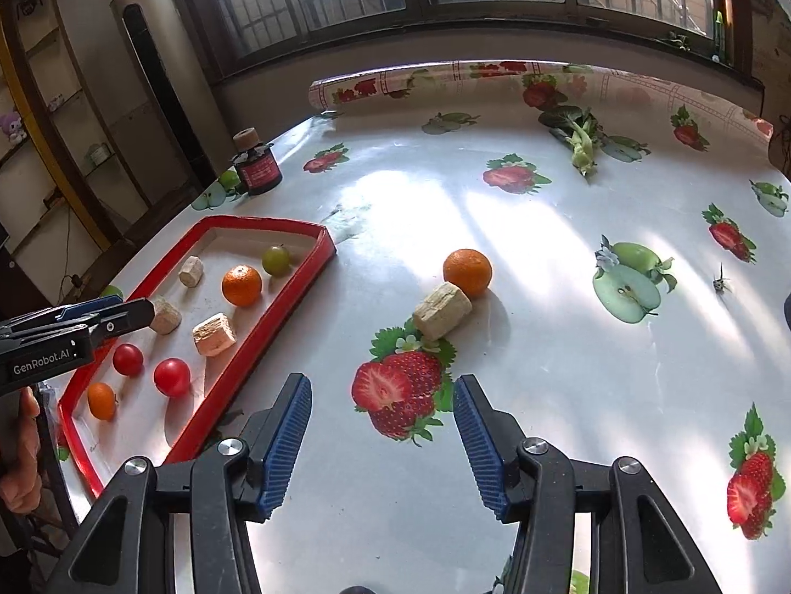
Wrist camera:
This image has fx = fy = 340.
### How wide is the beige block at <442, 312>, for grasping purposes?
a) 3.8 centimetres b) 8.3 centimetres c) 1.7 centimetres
a

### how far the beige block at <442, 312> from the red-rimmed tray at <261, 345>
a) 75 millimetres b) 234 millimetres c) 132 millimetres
c

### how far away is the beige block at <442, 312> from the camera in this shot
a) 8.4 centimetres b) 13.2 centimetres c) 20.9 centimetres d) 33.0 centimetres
c

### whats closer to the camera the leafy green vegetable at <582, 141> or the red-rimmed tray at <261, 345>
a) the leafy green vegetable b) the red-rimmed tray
b

